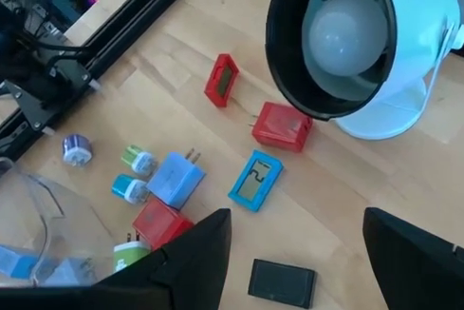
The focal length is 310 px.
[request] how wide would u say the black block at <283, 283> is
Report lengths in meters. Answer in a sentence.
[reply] The estimated width of the black block at <283, 283> is 0.04 m.
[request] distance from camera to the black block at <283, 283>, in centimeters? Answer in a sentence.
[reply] Seen from the camera, the black block at <283, 283> lies at a depth of 29 cm.
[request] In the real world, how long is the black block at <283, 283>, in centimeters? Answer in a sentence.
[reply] End to end, the black block at <283, 283> spans about 6 cm.
